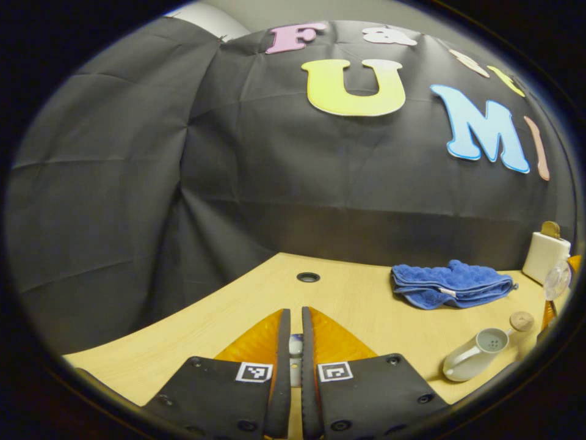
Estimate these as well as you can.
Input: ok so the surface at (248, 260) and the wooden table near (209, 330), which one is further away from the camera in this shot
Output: surface at (248, 260)
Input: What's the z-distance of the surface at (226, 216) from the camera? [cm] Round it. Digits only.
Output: 66
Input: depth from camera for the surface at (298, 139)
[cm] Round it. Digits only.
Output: 54
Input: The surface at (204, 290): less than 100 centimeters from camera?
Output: Yes.
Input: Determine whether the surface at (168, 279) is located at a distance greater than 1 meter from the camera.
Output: No.
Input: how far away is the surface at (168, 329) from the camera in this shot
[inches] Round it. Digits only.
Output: 8
